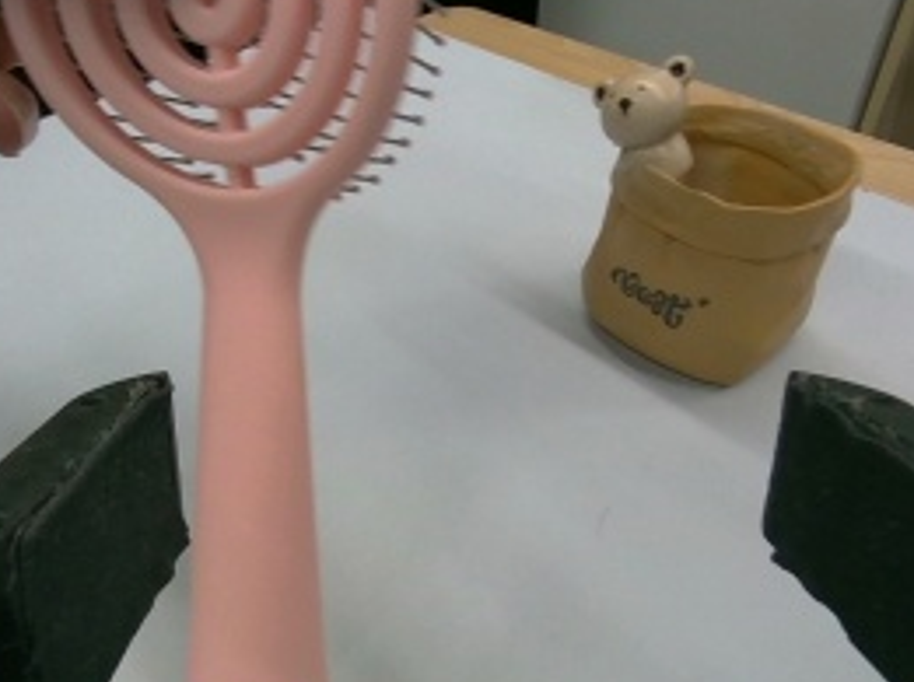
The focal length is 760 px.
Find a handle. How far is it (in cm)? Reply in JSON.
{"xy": [257, 662], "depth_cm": 14.6}
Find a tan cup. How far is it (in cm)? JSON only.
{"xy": [716, 236], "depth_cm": 24.0}
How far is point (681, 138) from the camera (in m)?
0.25
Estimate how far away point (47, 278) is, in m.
0.37
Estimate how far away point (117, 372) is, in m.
0.31
